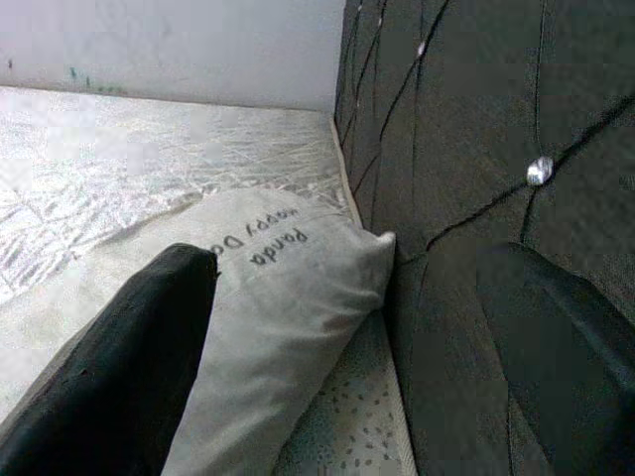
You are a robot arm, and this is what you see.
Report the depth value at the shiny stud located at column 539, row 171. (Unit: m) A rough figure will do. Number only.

0.26

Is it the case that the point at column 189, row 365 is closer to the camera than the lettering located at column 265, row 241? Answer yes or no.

yes

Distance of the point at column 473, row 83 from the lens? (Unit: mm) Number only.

349

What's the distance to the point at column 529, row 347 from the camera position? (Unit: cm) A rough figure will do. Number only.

8

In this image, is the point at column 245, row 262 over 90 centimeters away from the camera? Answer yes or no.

no

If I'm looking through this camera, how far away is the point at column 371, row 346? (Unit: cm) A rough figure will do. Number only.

53

